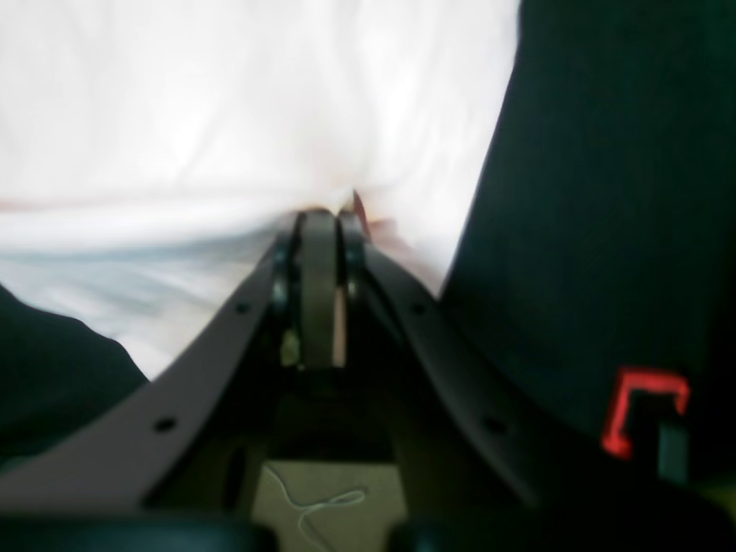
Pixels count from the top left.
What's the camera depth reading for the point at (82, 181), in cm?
20.1 centimetres
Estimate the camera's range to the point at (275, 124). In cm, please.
19.0 centimetres
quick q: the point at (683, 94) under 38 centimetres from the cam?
Yes
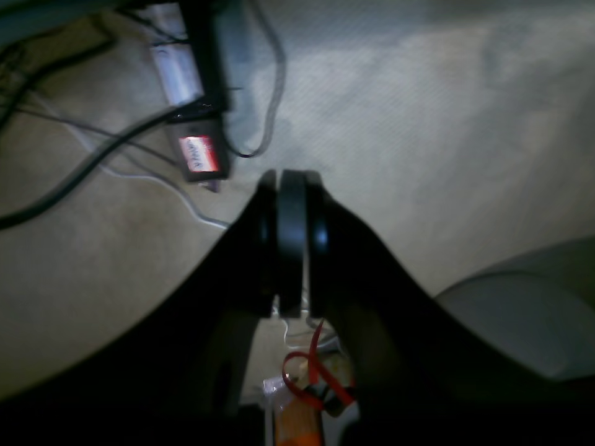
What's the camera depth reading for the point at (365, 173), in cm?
82.0 centimetres
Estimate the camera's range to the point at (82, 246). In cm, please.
87.1 centimetres
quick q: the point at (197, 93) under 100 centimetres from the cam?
Yes
